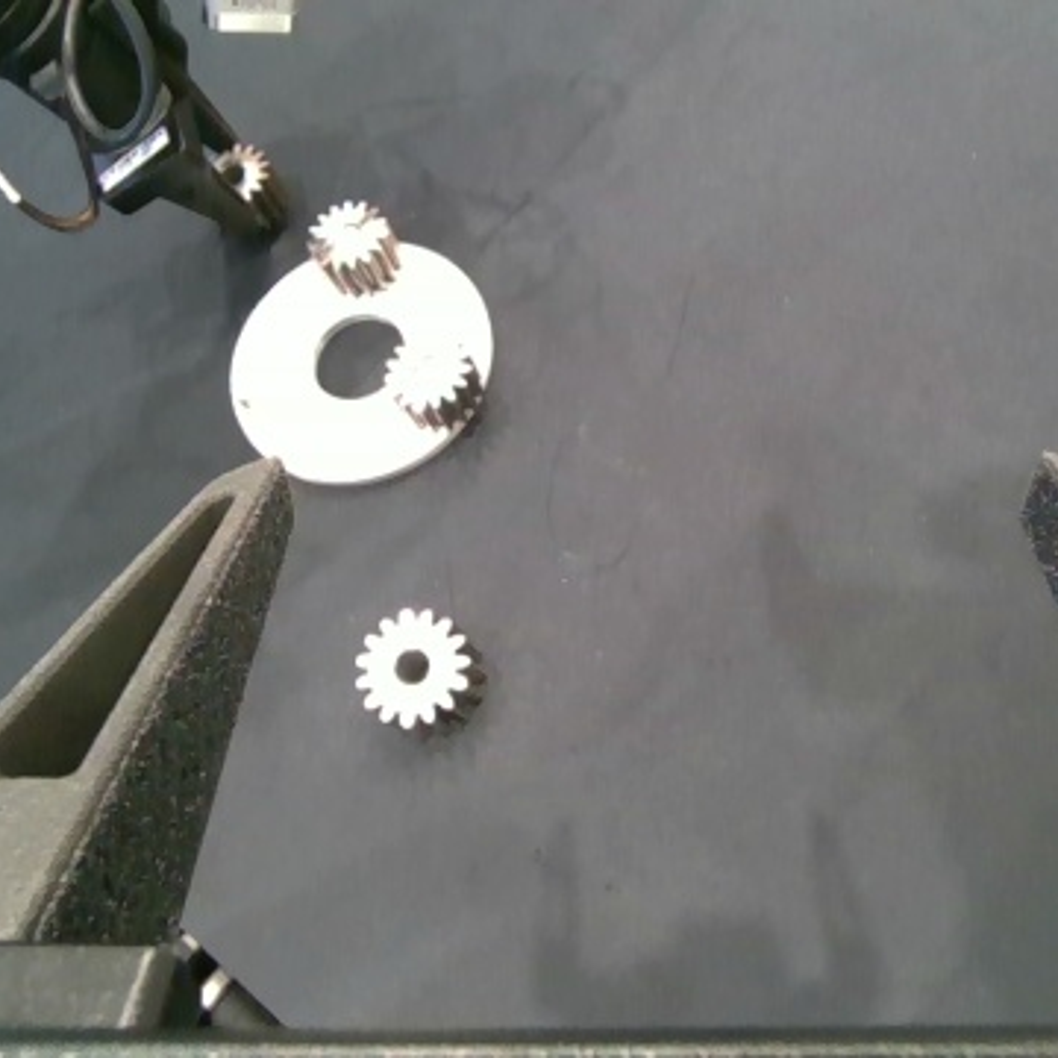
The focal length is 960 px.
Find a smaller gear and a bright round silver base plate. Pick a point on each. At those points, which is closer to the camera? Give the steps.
Smaller gear: pixel (424, 680), depth ≈ 40.1 cm
Bright round silver base plate: pixel (345, 442), depth ≈ 47.1 cm
Depths: 40.1 < 47.1
Answer: smaller gear
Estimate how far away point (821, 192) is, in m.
0.490
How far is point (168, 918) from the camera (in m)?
0.085
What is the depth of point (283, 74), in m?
0.575
